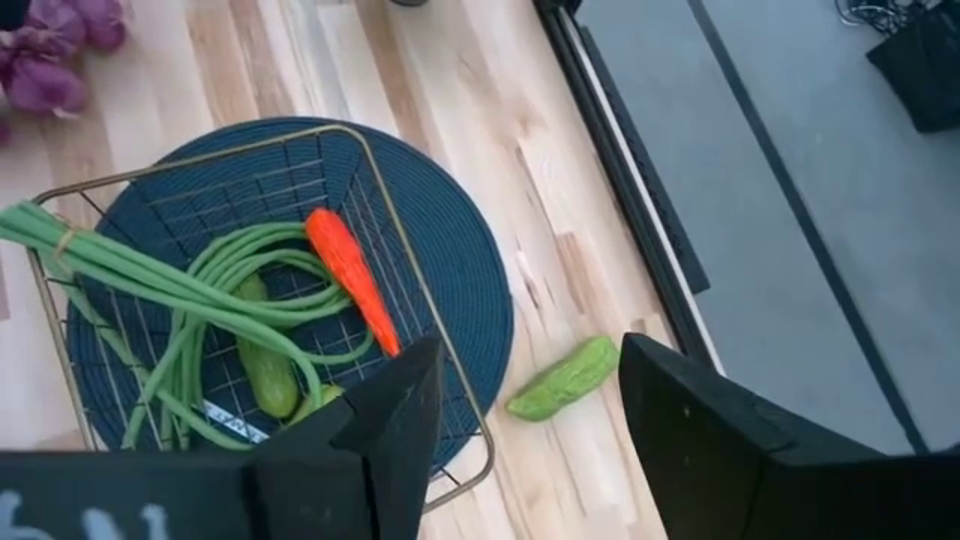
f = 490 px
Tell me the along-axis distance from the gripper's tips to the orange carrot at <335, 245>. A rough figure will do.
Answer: 30 centimeters in the pointing direction.
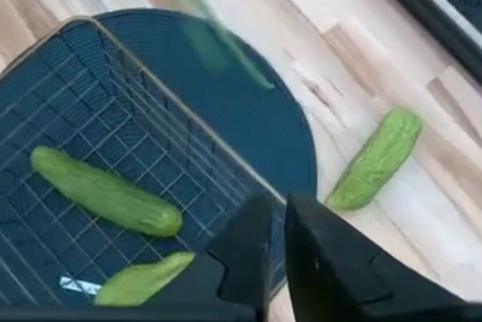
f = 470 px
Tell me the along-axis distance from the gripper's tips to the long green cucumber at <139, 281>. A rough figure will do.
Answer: 24 centimeters in the pointing direction.
